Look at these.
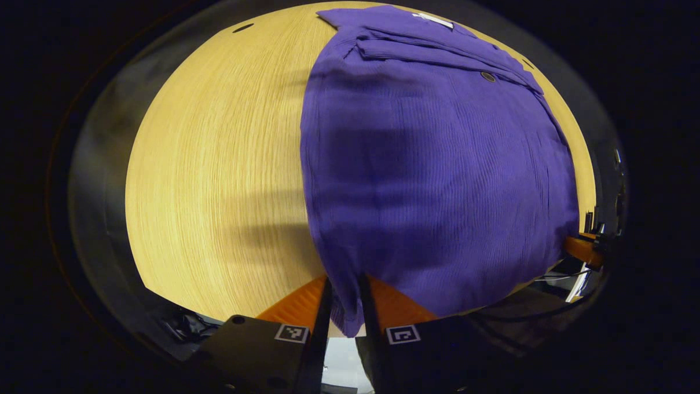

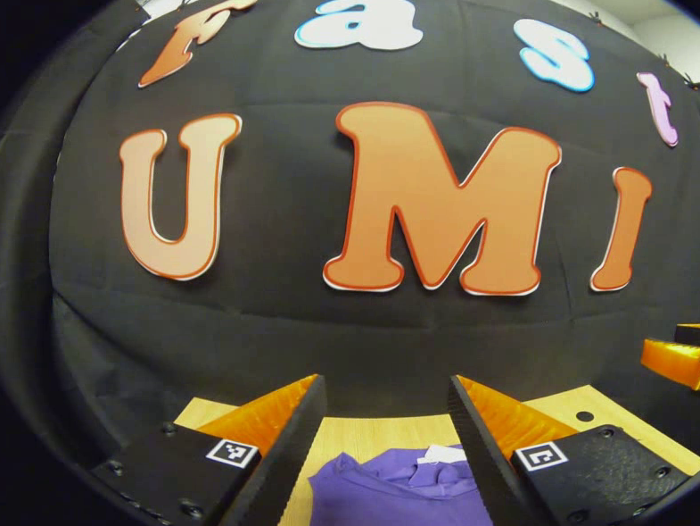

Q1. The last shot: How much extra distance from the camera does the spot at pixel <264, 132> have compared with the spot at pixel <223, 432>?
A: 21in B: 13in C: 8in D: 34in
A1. B

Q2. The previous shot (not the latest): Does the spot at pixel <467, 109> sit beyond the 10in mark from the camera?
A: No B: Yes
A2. A

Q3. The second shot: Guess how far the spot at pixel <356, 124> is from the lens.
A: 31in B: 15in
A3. B

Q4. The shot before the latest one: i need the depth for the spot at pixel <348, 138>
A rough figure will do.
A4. 5in

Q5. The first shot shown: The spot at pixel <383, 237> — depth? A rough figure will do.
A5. 5in

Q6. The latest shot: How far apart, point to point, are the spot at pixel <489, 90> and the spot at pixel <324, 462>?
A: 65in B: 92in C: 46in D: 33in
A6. D

